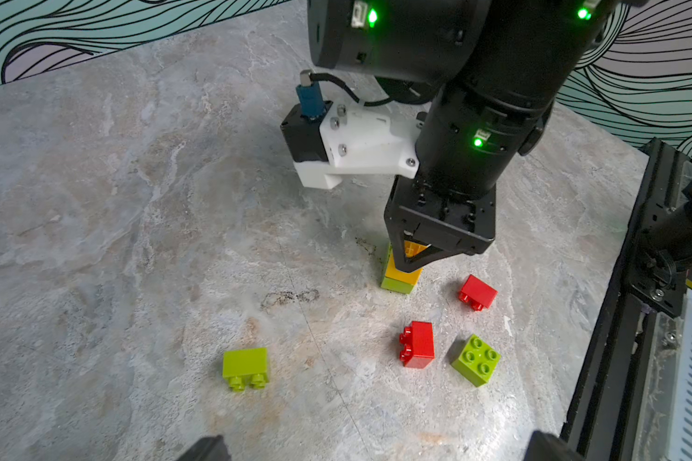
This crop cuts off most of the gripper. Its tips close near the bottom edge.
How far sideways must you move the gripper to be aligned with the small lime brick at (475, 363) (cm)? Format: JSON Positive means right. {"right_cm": 9.3}
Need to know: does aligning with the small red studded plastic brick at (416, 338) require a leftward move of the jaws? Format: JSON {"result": false}
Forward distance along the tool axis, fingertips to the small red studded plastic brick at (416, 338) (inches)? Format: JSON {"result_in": 6.3}
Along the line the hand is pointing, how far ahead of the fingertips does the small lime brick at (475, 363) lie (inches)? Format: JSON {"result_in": 6.3}
